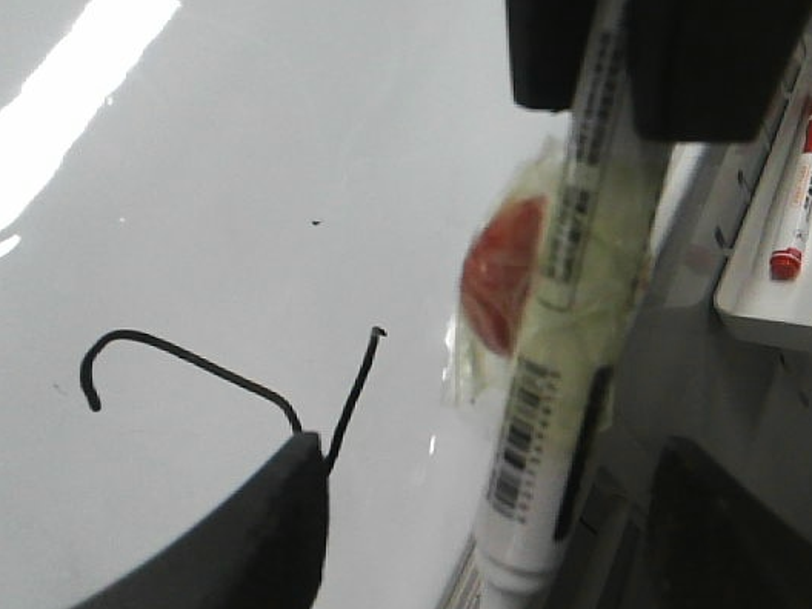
To line up with the tray @ 766,319, the gripper must shift right.
